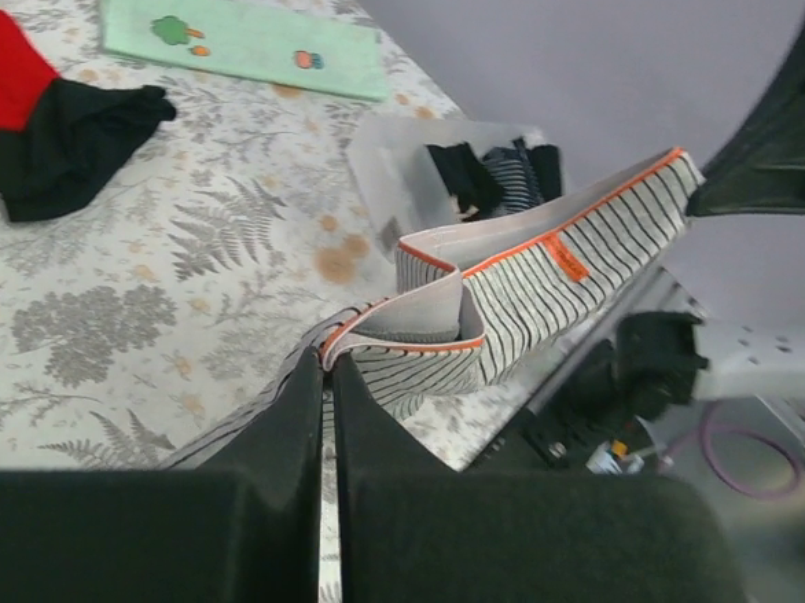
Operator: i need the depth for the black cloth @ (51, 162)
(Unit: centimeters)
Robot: 50.2
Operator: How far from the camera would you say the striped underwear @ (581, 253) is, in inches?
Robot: 10.3
